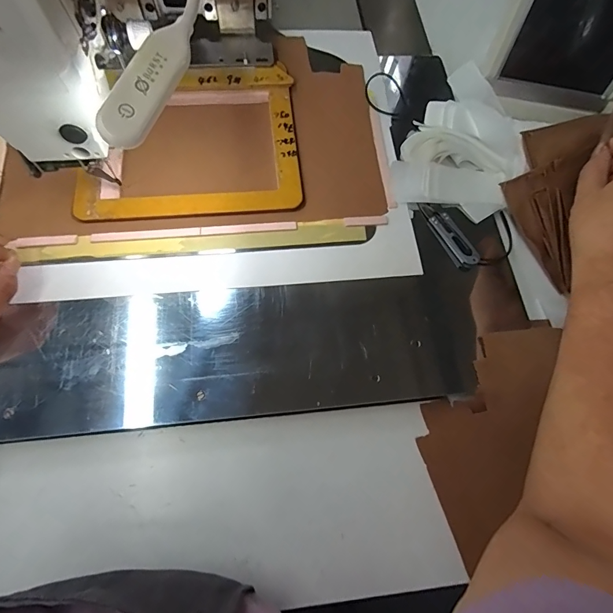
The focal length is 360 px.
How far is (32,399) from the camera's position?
316 millimetres

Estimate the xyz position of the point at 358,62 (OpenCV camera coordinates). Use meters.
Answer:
(0.070, -0.327, 0.487)

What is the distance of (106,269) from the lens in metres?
0.363

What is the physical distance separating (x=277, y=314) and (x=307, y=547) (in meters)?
0.205

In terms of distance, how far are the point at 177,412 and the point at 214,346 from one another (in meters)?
0.066

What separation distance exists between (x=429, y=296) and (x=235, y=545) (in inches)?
11.39

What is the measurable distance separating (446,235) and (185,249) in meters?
0.279

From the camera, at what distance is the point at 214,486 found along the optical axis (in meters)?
0.323

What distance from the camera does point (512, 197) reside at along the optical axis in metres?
0.414

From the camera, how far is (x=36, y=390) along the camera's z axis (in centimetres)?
32.0

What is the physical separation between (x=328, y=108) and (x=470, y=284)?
0.894ft

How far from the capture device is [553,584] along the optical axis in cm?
20.0

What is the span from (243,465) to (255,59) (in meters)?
0.466

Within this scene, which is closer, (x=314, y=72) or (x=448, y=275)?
(x=448, y=275)

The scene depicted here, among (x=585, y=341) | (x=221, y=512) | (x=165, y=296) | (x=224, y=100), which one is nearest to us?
(x=585, y=341)

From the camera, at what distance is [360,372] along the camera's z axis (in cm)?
34.5

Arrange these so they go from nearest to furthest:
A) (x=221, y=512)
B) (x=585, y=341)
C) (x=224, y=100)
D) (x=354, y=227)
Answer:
(x=585, y=341) → (x=221, y=512) → (x=354, y=227) → (x=224, y=100)

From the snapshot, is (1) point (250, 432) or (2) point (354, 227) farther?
(2) point (354, 227)

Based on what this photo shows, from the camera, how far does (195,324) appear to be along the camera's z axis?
34.5 centimetres

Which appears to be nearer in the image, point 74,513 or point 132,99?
point 132,99

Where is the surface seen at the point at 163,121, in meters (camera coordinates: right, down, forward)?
(-0.164, -0.212, 0.416)

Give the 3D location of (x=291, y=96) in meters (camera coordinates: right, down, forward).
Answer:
(-0.019, -0.258, 0.449)

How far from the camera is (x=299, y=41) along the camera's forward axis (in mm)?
487
